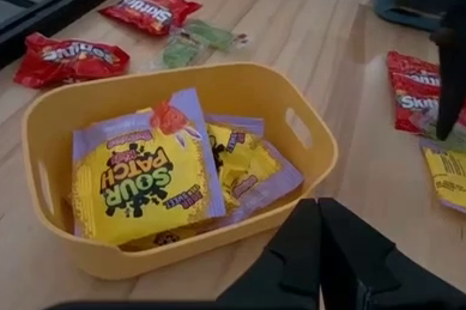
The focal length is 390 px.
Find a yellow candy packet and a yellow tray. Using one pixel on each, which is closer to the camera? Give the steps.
Yellow candy packet: at (146, 192), depth ≈ 19.3 cm
Yellow tray: at (242, 90), depth ≈ 26.3 cm
Depths: 19.3 < 26.3
Closer to the camera: yellow candy packet
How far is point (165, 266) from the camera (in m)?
0.214
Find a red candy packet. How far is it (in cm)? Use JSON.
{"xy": [66, 61], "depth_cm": 29.4}
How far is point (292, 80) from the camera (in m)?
0.359
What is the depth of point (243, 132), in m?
0.242
